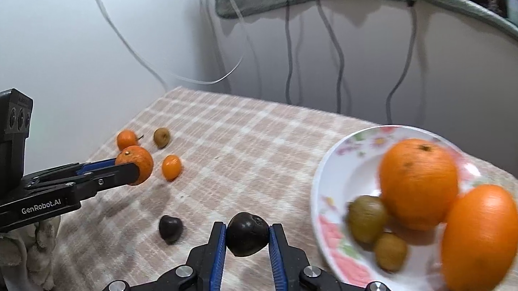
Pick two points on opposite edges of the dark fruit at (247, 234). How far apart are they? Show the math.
Actual size ~ 2.4 cm
Opposite edges: (247, 212), (247, 256)
Size in the image = 256 - 212 = 44 px
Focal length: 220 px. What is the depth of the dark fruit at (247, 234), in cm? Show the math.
Depth = focal length * actual size / size in the image = 220 * 2.4 / 44 = 12.0 cm
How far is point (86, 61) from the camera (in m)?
0.28
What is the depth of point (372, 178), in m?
0.17
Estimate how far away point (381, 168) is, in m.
0.14
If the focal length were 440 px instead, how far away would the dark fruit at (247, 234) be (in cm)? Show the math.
Depth = focal length * actual size / size in the image = 440 * 2.4 / 44 = 24.0 cm
